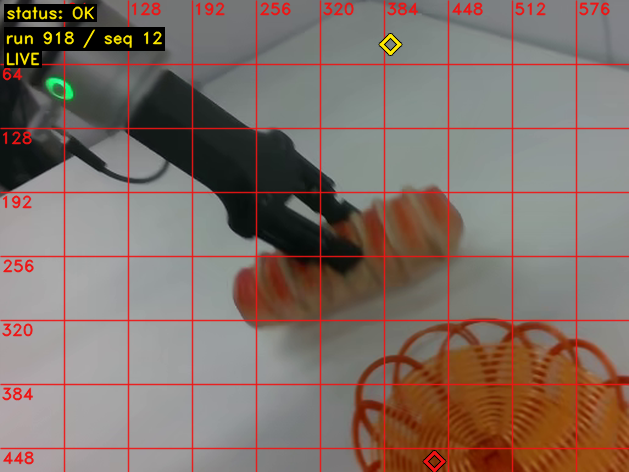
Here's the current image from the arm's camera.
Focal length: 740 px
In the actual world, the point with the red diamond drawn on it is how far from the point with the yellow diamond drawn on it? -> Around 542mm
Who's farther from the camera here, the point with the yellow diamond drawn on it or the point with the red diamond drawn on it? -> The point with the yellow diamond drawn on it
